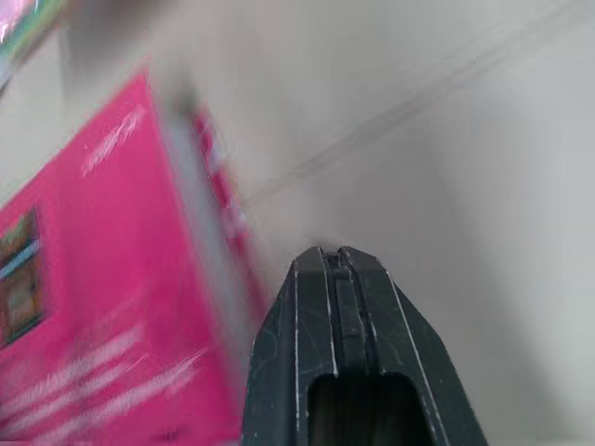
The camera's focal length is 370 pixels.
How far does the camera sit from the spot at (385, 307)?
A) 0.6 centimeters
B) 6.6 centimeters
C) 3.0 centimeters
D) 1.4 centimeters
B
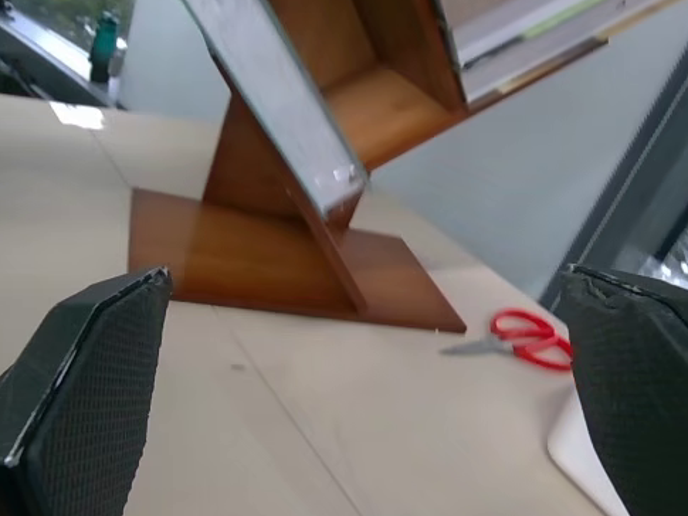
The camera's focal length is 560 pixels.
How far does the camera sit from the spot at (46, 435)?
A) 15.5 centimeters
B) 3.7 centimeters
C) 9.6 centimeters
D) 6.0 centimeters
D
